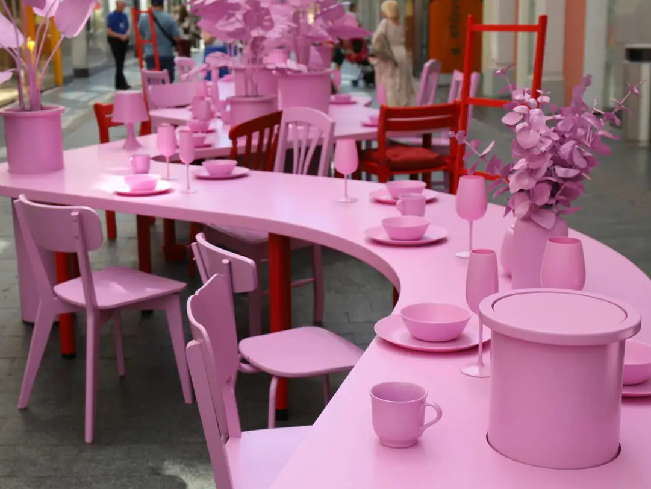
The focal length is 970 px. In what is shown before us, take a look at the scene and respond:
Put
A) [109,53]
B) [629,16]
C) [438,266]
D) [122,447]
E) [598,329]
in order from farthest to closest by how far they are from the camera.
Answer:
[109,53] → [629,16] → [122,447] → [438,266] → [598,329]

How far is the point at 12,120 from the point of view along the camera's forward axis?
4025mm

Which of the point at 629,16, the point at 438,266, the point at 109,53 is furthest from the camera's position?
the point at 109,53

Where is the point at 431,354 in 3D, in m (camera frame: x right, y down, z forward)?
(0.21, 0.22, 1.95)

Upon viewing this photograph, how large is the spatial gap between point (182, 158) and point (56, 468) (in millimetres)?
1244

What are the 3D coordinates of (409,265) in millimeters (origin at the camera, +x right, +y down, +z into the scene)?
(224, 56, 2595)

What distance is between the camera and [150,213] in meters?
3.51

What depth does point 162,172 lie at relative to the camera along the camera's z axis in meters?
4.20

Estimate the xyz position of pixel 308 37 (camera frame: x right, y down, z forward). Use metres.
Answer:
(-0.09, -1.10, 5.14)

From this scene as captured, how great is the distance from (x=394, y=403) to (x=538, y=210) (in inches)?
31.7

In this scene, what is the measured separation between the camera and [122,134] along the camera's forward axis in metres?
11.0

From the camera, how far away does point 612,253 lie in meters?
2.72

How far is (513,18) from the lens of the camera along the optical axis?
50.1 ft

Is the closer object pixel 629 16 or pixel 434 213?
pixel 434 213

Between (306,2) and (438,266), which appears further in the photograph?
(306,2)

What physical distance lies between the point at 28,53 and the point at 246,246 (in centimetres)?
120

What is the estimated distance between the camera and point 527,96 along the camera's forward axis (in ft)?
6.64

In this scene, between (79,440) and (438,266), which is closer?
(438,266)

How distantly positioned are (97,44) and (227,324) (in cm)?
2095

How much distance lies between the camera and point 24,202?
10.6 feet

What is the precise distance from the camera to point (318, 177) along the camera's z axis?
405cm

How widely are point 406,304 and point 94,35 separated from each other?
20.8 meters

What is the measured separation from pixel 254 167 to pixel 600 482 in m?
3.48
